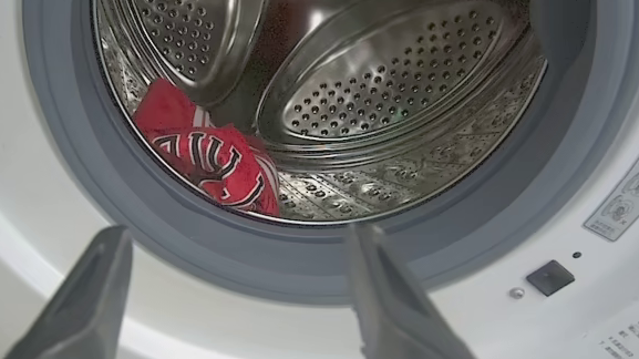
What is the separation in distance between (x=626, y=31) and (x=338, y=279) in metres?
0.22

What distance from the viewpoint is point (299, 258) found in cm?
40.5

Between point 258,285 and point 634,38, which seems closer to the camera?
point 634,38

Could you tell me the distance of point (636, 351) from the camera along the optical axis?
1.264ft

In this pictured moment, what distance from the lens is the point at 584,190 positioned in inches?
13.63

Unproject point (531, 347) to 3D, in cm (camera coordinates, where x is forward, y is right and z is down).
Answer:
(39.2, 14.6, 11.8)

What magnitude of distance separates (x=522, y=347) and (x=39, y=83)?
1.203 ft

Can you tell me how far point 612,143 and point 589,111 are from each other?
2.9cm

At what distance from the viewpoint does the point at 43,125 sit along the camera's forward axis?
330 millimetres

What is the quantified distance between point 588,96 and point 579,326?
0.16m

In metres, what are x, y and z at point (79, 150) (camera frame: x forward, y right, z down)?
(0.337, -0.155, -0.019)

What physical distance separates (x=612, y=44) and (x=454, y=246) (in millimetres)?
146

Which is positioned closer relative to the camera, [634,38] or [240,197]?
[634,38]

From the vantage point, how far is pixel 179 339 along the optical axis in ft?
1.37

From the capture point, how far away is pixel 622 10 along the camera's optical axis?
288 mm

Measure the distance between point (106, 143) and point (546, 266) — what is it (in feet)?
0.99

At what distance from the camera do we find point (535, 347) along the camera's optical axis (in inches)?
15.40

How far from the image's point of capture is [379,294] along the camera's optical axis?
0.09 m

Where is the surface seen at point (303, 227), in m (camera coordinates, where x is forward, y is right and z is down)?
(0.452, -0.013, 0.040)

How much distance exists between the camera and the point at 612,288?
370 millimetres
